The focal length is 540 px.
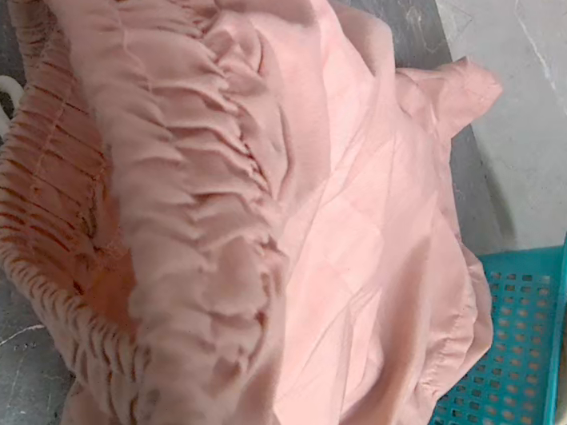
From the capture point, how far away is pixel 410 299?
1.167 feet

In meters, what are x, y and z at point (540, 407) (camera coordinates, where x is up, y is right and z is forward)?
(-0.144, 0.198, 0.496)

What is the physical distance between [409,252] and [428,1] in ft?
0.884

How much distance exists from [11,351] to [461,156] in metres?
0.535

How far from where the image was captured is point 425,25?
0.506 metres

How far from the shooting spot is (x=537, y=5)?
530mm

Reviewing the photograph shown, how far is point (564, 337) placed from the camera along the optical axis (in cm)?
50.8

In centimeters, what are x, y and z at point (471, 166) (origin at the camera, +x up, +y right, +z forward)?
(5.2, 20.4, 66.2)

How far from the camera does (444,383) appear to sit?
43.4 centimetres

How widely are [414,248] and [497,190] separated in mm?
481

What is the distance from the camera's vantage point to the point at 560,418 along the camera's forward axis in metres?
0.492

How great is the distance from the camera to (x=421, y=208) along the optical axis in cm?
32.4

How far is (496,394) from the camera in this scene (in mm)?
523
